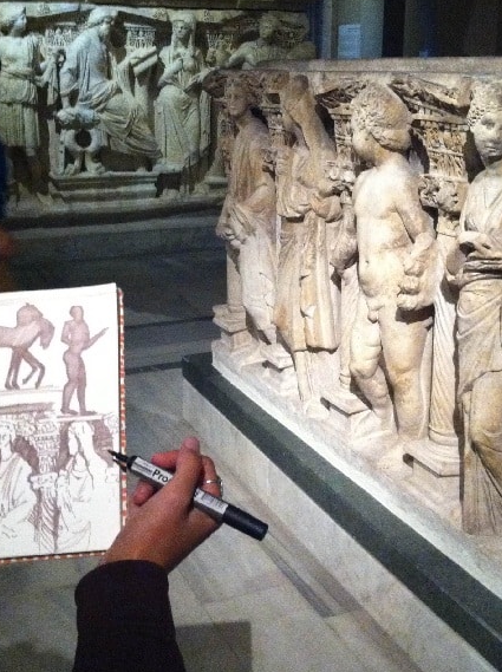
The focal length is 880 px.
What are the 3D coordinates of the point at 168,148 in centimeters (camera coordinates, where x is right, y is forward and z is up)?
(-93, 980, 211)

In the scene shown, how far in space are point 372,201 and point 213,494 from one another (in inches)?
84.4

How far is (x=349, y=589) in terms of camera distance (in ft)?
11.8

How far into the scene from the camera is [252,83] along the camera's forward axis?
451cm

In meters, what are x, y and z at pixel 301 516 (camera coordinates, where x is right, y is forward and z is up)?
(0.22, 3.93, -0.80)

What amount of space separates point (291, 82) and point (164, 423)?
2218 millimetres

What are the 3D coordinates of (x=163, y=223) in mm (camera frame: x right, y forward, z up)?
(-966, 9696, 1241)

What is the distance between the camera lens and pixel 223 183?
33.7 ft

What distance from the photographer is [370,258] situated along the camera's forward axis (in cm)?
352

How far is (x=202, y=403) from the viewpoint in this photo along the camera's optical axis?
506 centimetres

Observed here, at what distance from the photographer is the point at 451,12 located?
752cm

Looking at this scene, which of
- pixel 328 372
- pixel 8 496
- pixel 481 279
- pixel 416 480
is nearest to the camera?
pixel 8 496

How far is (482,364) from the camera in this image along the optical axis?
2.93 m

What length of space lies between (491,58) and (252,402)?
221cm

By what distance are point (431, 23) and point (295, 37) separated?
5.52m

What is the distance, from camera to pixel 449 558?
3.16 metres

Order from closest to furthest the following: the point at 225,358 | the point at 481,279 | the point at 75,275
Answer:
the point at 481,279
the point at 225,358
the point at 75,275

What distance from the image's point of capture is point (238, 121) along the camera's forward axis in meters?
4.77

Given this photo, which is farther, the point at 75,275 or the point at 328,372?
the point at 75,275

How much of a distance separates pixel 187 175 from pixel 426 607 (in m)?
7.61

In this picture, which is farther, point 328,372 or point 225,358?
point 225,358

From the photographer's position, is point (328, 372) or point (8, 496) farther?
point (328, 372)

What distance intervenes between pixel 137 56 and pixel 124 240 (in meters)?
2.01
